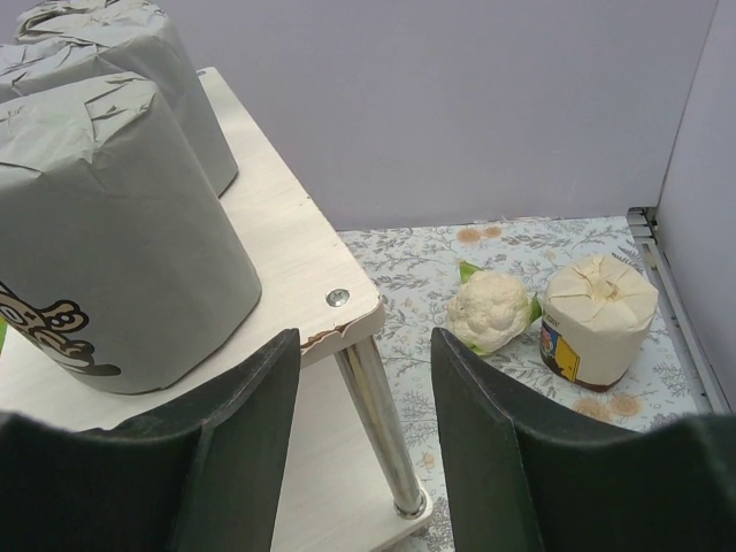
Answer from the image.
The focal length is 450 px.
Would taping a card over the right half of the image leave the cauliflower mostly uncovered?
no

Is the cauliflower closer to the right or left edge of the photo?
right

